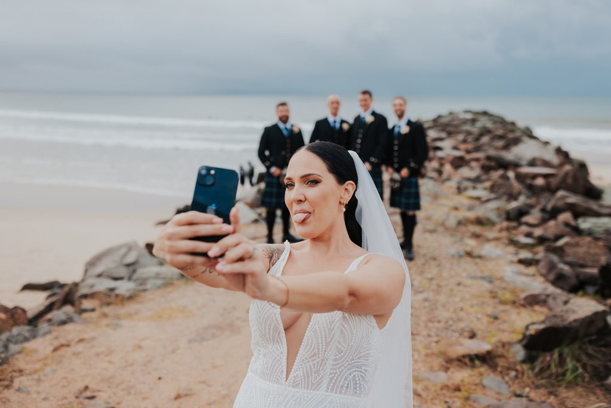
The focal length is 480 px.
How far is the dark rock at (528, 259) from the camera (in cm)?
731.6
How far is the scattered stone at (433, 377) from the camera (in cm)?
425.0
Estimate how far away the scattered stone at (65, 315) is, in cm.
535.9
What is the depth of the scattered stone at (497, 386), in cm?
417.2
